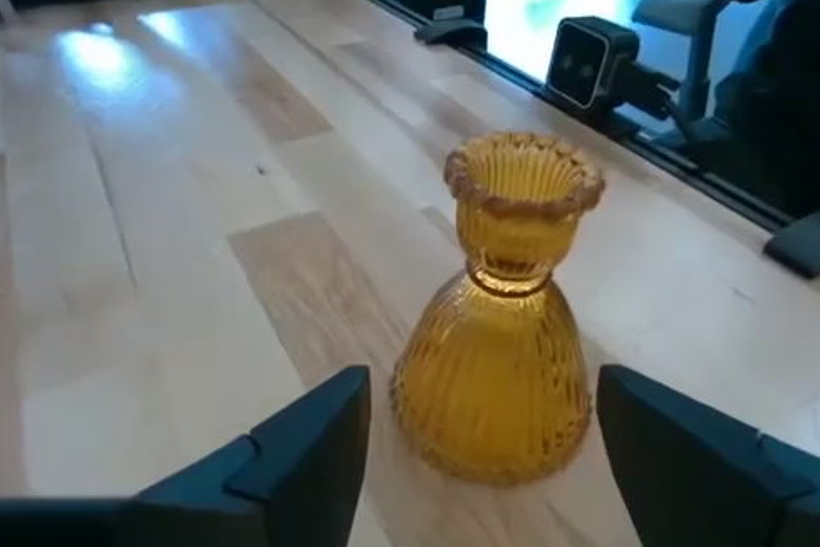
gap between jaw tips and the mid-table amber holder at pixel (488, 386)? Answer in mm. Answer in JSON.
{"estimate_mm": 55}
